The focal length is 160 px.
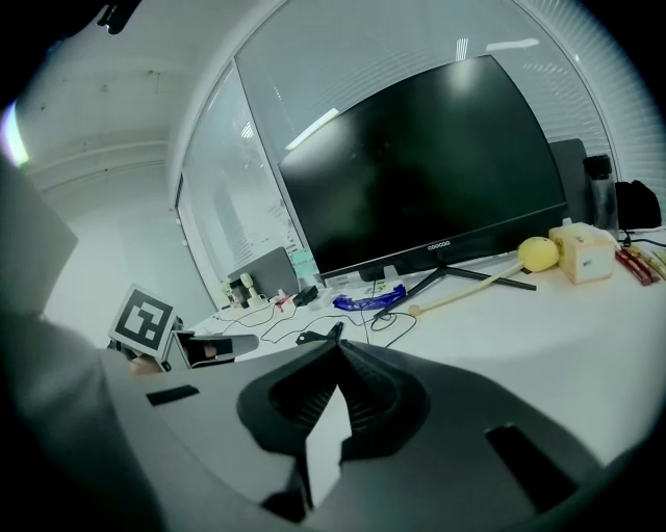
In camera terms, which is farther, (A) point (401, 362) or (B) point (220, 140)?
(B) point (220, 140)

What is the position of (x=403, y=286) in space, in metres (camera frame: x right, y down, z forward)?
(0.162, 0.051, 0.357)

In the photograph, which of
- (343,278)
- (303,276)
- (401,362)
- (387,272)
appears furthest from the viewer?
(303,276)

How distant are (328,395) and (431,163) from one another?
0.359 metres

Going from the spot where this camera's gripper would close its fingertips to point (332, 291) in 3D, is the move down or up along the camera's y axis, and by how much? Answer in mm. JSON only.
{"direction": "down", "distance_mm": 40}

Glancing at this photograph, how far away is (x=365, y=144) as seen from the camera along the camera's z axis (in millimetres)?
275

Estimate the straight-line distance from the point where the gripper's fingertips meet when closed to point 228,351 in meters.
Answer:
0.149

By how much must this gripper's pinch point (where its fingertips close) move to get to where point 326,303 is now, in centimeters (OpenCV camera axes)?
(-2.3, 7.4, 39.4)

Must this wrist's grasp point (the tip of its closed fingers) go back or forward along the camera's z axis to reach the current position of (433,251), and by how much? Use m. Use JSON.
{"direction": "forward", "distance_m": 0.174}

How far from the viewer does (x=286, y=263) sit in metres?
0.687

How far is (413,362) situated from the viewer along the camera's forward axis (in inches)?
2.61

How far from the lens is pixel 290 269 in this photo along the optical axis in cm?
68.8

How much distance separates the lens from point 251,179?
71.6 centimetres

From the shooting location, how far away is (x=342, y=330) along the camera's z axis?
0.335 m

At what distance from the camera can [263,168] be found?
64.5 cm

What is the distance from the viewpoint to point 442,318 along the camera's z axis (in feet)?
0.776

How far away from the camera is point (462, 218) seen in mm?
237

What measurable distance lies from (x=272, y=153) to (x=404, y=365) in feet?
2.648

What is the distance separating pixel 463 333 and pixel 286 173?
1.715 feet

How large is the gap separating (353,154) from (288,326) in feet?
1.626

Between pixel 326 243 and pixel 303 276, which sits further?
pixel 303 276

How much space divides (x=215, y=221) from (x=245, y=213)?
0.516 meters

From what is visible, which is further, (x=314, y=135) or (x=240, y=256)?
(x=240, y=256)

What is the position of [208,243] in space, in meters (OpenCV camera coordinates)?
(-1.265, -0.211, 1.316)

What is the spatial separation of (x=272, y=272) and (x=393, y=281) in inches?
23.52

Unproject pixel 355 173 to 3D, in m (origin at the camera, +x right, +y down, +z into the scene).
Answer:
(0.042, -0.196, 0.306)

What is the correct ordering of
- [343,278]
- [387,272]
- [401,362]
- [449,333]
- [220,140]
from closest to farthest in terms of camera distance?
1. [401,362]
2. [449,333]
3. [387,272]
4. [343,278]
5. [220,140]
